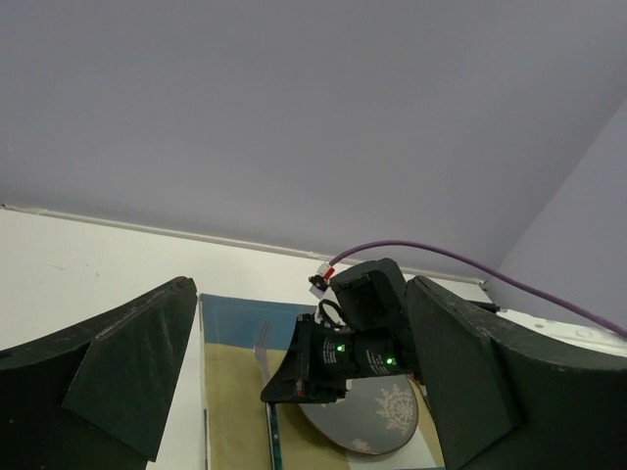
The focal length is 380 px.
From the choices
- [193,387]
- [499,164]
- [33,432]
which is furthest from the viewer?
[499,164]

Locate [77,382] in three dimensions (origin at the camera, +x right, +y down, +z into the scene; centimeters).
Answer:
(-4.9, 2.9, 7.7)

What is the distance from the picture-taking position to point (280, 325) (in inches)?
25.78

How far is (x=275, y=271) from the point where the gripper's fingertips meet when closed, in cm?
63.5

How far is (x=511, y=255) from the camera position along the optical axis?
3.439 feet

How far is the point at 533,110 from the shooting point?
800 mm

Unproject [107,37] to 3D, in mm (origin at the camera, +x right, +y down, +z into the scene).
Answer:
(-312, -303, 566)

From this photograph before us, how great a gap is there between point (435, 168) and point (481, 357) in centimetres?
80.2

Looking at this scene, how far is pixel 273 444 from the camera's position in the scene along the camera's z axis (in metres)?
0.474

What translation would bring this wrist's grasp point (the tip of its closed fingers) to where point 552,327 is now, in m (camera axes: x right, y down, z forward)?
(0.218, 0.062, 0.192)

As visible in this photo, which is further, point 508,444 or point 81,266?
point 81,266

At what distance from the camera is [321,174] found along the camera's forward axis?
782 millimetres

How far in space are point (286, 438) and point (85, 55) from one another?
62.4cm

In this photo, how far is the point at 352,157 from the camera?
77.3 centimetres

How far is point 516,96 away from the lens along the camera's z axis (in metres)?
0.773

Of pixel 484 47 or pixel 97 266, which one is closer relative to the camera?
pixel 97 266

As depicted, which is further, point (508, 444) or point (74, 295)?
point (74, 295)

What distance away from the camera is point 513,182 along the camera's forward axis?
35.68 inches

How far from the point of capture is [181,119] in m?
0.659

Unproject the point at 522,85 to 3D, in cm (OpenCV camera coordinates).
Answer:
(41.3, -31.0, 76.0)

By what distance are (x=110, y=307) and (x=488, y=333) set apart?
0.589 metres

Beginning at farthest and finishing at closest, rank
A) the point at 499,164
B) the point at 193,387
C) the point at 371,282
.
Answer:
the point at 499,164, the point at 193,387, the point at 371,282

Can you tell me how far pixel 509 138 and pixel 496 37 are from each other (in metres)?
0.223

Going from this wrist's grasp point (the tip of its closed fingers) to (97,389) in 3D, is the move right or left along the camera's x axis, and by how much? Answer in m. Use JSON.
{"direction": "left", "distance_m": 0.043}

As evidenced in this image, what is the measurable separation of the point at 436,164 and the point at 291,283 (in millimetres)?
403

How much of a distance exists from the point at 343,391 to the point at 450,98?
0.586 metres

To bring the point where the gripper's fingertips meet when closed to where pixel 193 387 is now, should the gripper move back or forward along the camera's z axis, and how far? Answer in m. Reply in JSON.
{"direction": "forward", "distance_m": 0.353}
